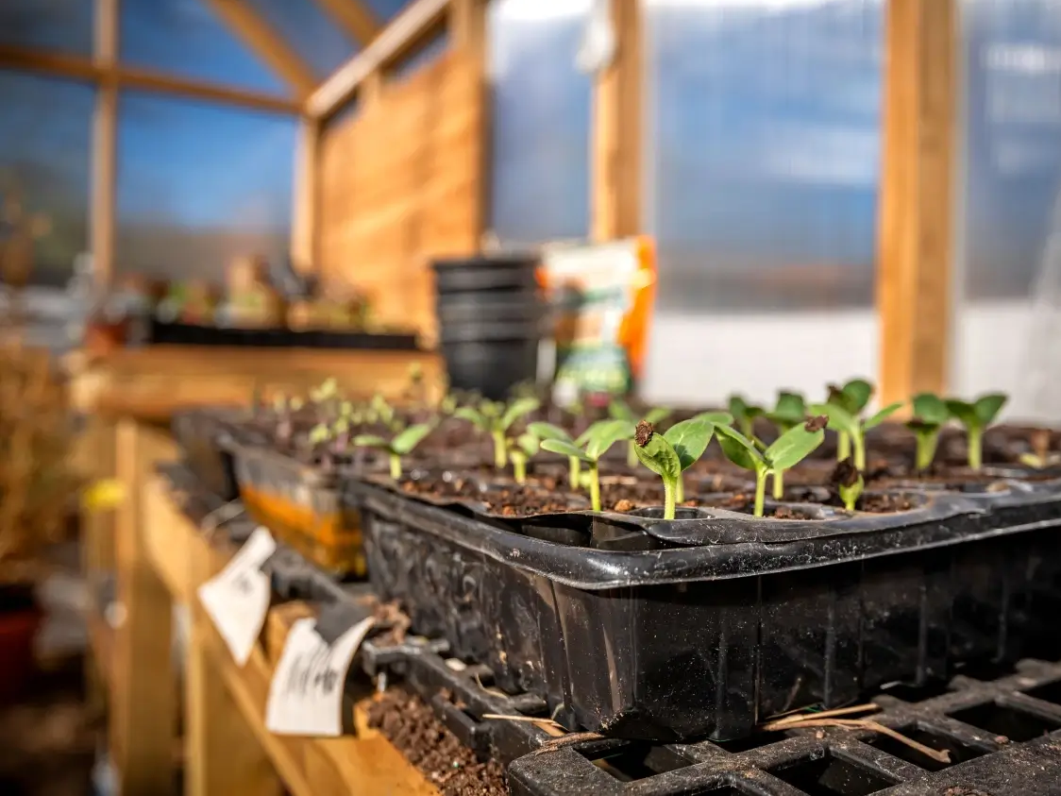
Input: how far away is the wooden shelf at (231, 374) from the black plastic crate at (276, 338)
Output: 0.4 ft
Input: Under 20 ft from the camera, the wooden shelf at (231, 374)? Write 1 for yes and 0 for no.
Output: 1
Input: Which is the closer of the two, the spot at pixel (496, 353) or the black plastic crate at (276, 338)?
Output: The spot at pixel (496, 353)
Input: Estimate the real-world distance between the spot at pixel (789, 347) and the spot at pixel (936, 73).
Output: 1.7 ft
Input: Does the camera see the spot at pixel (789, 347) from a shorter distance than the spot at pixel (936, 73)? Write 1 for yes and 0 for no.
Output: 0
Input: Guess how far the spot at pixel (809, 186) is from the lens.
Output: 6.4 ft
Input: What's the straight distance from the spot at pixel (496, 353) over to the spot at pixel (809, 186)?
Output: 2.0 ft
